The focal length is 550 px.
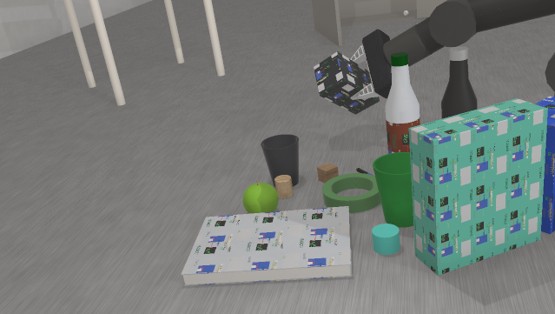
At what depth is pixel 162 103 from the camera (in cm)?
176.6

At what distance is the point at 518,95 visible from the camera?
1.35 metres

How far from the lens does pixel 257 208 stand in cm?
94.4

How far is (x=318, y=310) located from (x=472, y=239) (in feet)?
0.76

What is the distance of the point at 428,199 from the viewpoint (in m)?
0.72

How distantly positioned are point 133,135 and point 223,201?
0.56 metres

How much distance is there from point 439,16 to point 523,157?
384mm

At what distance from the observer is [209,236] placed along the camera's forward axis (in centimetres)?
89.7

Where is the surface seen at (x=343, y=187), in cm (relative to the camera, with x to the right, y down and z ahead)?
(12.3, 5.7, 102.2)

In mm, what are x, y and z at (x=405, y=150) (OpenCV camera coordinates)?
(230, -12, 996)

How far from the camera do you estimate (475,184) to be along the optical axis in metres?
0.72

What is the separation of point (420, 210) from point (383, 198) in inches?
4.91

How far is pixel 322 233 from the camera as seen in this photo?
85.4cm

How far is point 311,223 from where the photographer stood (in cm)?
88.6
